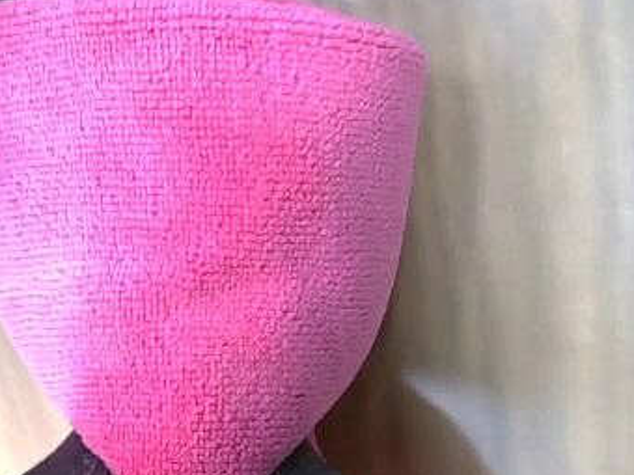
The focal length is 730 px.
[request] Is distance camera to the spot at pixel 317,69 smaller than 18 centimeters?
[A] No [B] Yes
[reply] B
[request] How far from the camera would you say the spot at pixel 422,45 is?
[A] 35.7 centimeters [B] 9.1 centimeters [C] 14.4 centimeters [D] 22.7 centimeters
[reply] C
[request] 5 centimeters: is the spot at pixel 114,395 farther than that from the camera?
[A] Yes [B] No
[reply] A
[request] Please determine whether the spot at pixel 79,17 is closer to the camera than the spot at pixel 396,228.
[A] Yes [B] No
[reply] A
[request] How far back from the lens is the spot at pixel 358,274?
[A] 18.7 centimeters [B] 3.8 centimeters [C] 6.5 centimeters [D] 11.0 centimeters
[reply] D
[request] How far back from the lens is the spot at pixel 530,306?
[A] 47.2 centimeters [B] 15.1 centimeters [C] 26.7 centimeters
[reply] B
